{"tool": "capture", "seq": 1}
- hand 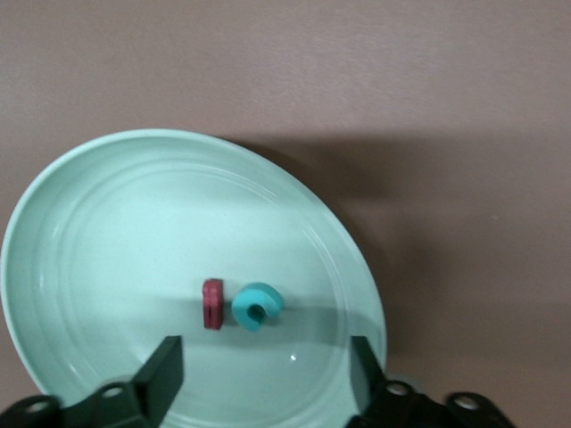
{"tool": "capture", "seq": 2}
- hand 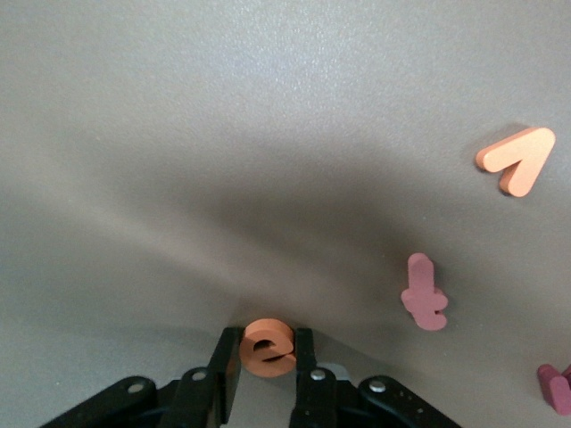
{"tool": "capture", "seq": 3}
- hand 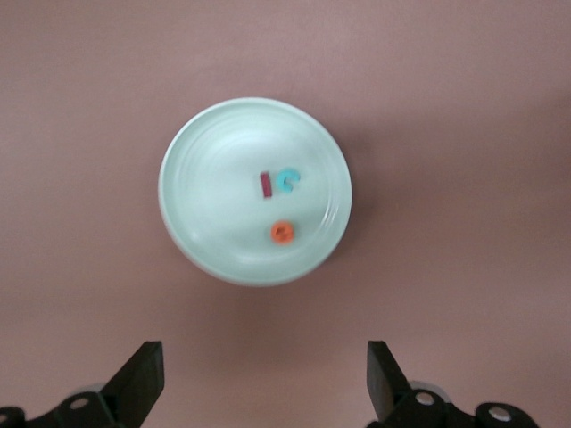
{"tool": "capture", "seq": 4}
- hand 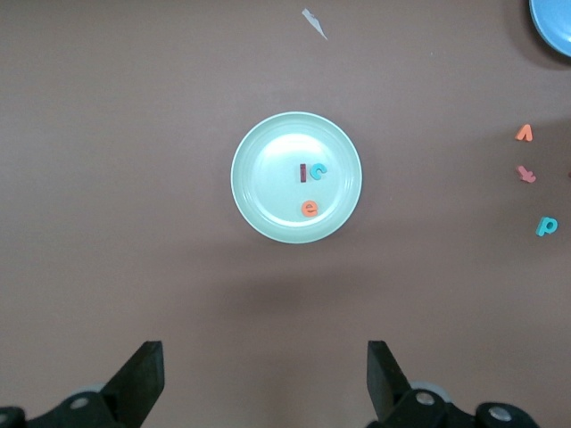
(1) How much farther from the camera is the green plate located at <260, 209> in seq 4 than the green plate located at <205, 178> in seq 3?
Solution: 0.173 m
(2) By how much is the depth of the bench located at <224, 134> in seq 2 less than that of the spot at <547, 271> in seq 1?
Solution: 0.025 m
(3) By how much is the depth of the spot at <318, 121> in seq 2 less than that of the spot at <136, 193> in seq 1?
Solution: 0.038 m
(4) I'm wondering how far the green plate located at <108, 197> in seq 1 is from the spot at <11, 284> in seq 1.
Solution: 0.070 m
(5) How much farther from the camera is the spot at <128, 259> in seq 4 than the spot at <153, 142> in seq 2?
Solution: 0.430 m
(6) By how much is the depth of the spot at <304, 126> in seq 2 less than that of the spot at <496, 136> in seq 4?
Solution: 0.402 m
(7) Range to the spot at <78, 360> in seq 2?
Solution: 0.164 m
